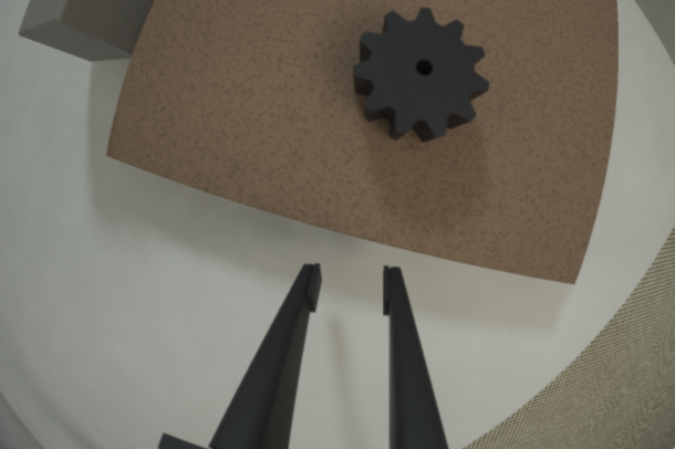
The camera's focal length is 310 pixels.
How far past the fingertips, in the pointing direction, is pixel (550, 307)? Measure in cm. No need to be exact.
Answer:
1cm
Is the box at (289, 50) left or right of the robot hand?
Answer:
left
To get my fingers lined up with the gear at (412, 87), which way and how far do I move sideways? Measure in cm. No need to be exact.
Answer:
right by 2cm
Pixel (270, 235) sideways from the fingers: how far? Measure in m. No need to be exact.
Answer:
left by 0.04m
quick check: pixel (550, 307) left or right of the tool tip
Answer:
right
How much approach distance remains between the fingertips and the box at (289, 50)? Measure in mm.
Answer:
31mm
